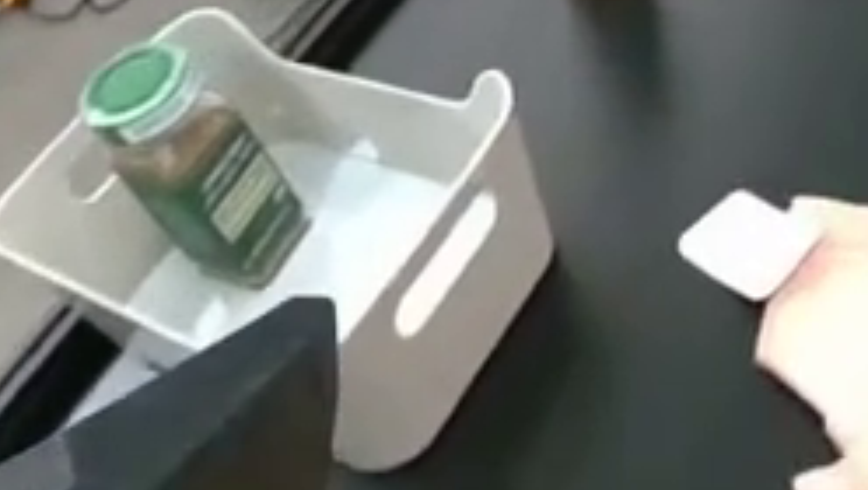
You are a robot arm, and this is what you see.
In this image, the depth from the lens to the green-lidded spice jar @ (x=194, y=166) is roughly 437 mm.
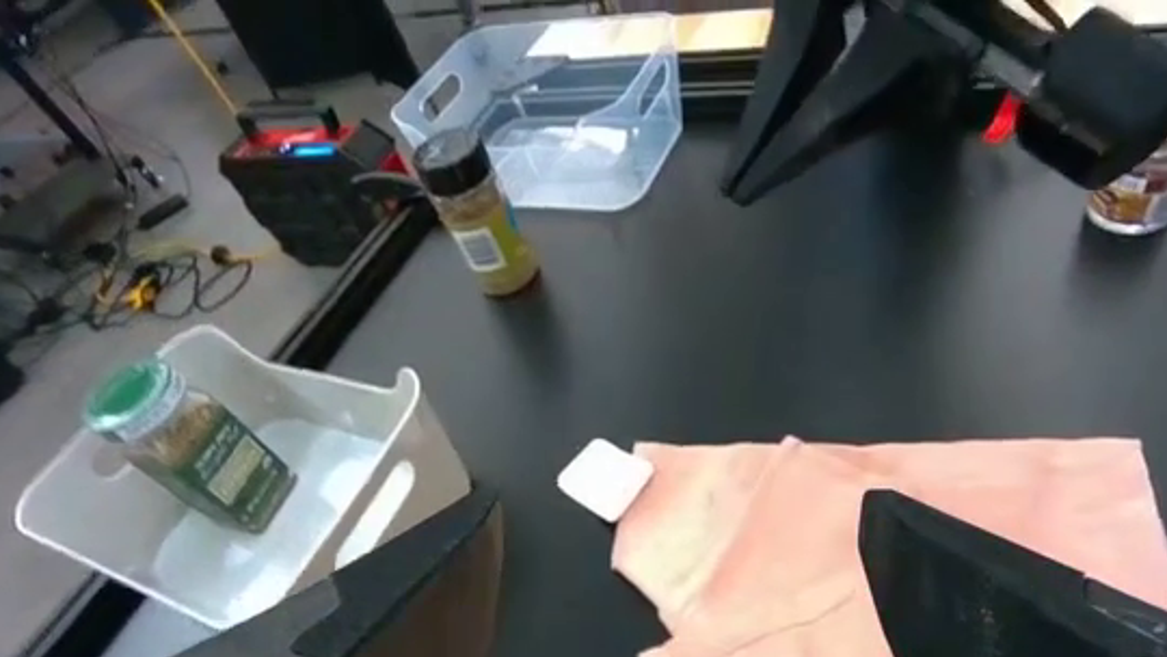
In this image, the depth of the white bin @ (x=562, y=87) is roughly 623 mm.
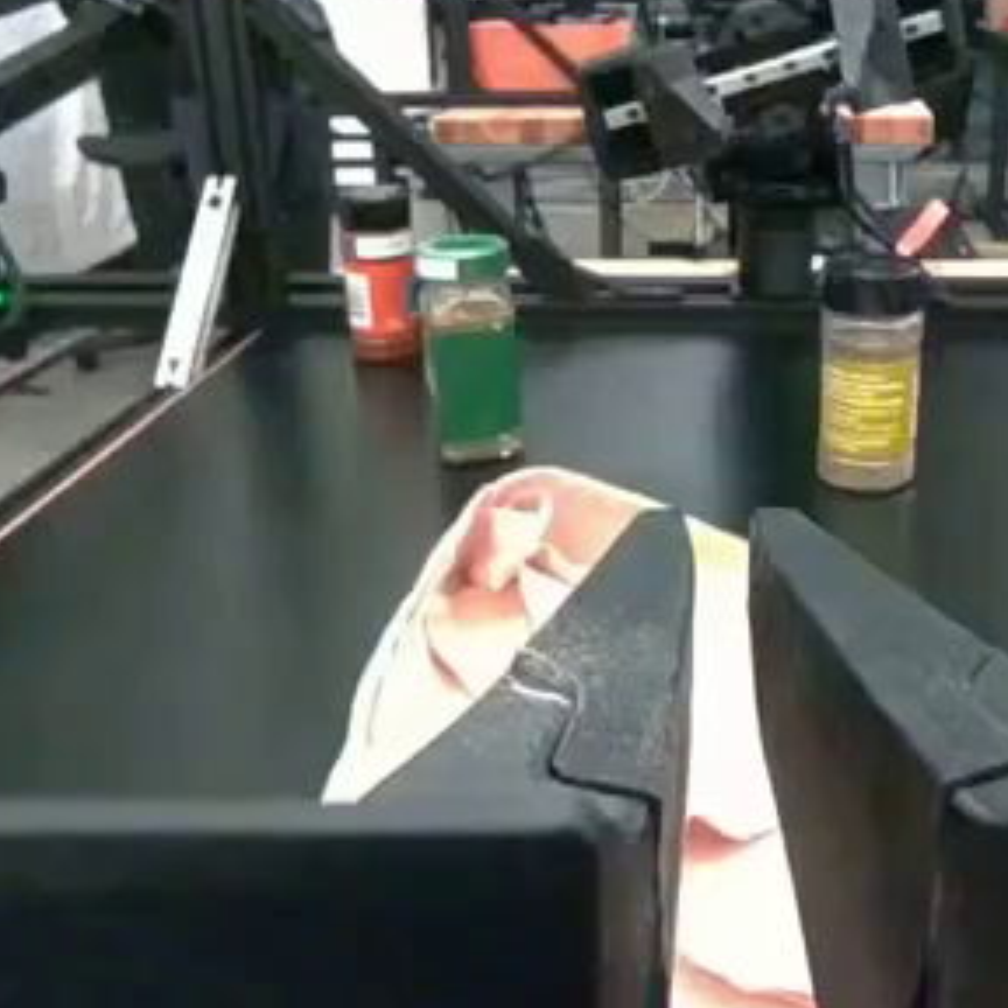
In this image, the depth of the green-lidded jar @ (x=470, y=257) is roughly 542 mm.
